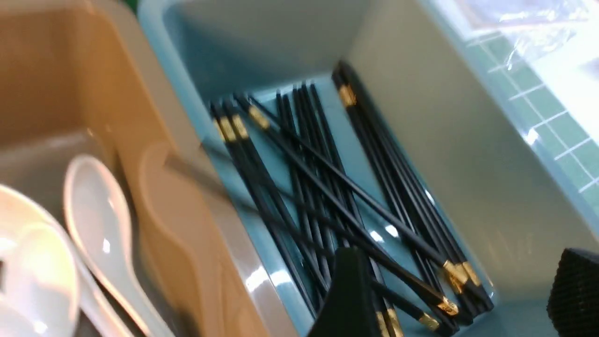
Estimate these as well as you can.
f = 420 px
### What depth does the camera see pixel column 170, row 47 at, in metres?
Somewhere near 0.237 m.

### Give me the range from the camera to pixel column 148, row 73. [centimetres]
Estimated at 21.7 cm.

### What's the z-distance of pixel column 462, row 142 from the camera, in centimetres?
It's 33.0 cm away.

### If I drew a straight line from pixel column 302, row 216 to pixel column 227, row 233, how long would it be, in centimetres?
Roughly 11.9 cm in a straight line.

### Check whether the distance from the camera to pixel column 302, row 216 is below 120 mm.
No.

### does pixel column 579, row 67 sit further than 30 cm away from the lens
Yes.

